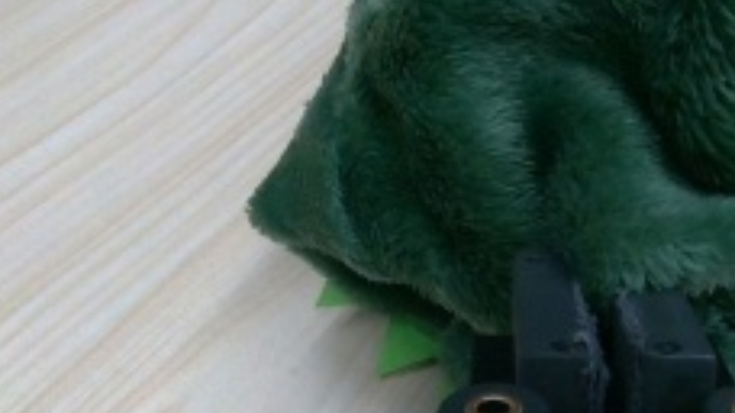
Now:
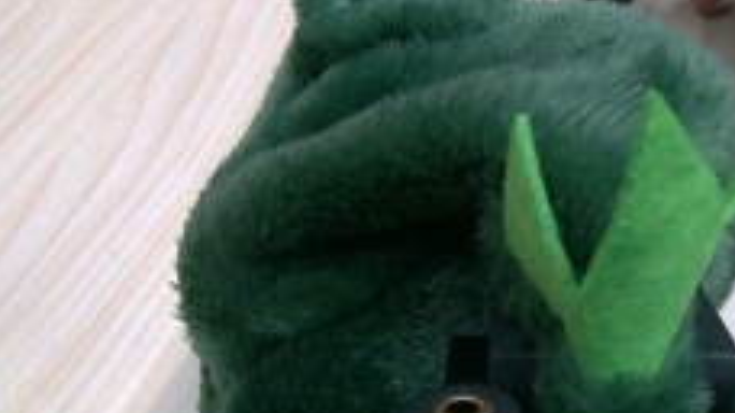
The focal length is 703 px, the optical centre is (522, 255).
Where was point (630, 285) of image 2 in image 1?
moved
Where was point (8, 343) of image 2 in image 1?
[134, 143]
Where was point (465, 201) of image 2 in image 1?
moved
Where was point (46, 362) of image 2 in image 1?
[165, 166]
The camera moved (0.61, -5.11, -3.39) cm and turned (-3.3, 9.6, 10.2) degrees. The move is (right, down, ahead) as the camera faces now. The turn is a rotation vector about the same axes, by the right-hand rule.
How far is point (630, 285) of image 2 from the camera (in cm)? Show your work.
Match in image 1: it moved, so can't triangulate
Estimated depth ≈ 7.7 cm
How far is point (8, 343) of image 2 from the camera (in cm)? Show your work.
Match in image 1: (134, 143)
Lens distortion: small
With the camera's turn undone = (134, 143) rotated by (3.3, -9.6, -10.2) degrees = (-61, 176)
Shift in y = 176 - 343 = -167 px
Pixels from centre = 176 - 255 = -79 px
Depth = (focal length × move down - pixels from centre × move ahead) / shift = (703 × (-5.11) - (-79) × (-3.39)) / (-167) = (-3592.33 - 267.81) / (-167) = -3860.14 / (-167) = 23.1 cm
